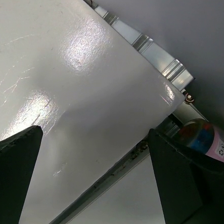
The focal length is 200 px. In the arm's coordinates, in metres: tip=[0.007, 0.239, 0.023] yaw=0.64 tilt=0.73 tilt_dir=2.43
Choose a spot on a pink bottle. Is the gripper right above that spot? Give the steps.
Pink bottle: pixel (203, 138)
Spot straight below the gripper: (96, 129)
Offset right in the picture: about 0.075 m
Offset up in the picture: about 0.002 m
Picture right, in the arm's axes = (cos(yaw), sin(yaw)) = (cos(0.64), sin(0.64)) = (0.802, 0.597)
Picture up, in the arm's axes = (-sin(yaw), cos(yaw)) = (-0.597, 0.802)
Move = offset right * picture right + offset up * picture up = 0.075 * (0.802, 0.597) + 0.002 * (-0.597, 0.802) = (0.059, 0.046) m
New position = tip + move = (0.007, 0.239) + (0.059, 0.046) = (0.066, 0.285) m
Length of the move = sqrt(0.059^2 + 0.046^2) = 0.075 m
Lined up (within 0.02 m)? 0.075 >= 0.02, so no
